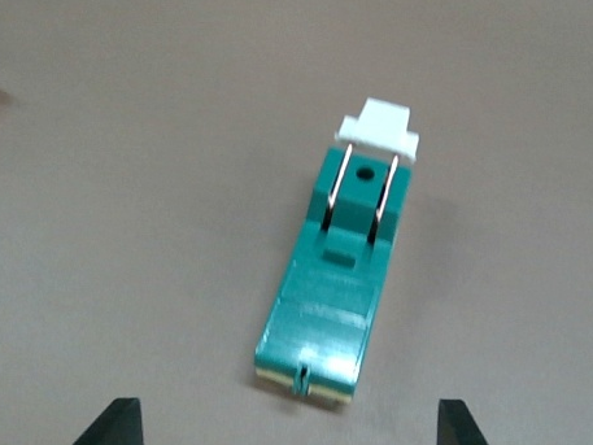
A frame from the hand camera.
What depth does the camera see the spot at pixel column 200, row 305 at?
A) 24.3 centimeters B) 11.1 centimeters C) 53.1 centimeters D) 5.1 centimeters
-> A
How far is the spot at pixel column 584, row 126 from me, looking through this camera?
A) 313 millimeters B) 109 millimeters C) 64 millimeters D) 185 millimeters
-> A
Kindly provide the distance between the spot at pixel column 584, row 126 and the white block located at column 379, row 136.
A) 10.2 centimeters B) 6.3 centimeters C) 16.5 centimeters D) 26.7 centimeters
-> C
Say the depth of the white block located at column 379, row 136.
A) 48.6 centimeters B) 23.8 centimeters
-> B
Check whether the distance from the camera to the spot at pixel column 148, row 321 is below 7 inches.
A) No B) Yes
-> A
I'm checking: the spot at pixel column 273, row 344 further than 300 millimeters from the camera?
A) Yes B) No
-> B
